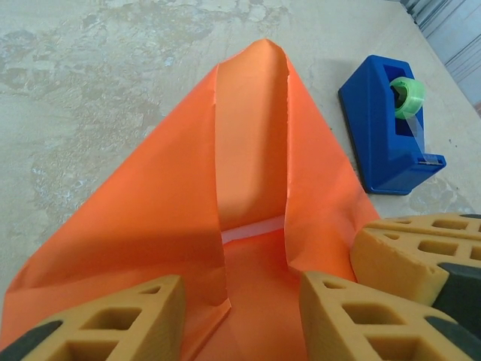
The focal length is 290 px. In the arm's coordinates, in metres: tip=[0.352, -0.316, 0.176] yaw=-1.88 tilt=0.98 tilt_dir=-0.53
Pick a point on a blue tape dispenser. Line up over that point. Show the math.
Blue tape dispenser: pixel (390, 135)
Where the gripper would land: (175, 314)
Gap right in the picture ≈ 0.200 m
Gap up in the picture ≈ 0.172 m
Picture right, in the arm's axes = (cos(yaw), sin(yaw)) = (cos(-1.88), sin(-1.88)) = (-0.304, -0.953)
Picture up, in the arm's axes = (-sin(yaw), cos(yaw)) = (0.953, -0.304)
Move = gap right × picture right + gap up × picture up = 0.200 × (-0.304, -0.953) + 0.172 × (0.953, -0.304) = (0.103, -0.243) m
New position = tip + move = (0.352, -0.316) + (0.103, -0.243) = (0.455, -0.559) m
Length of the move = √(0.103² + (-0.243)²) = 0.264 m
Already lined up (within 0.02 m)? 0.264 ≥ 0.02, so no
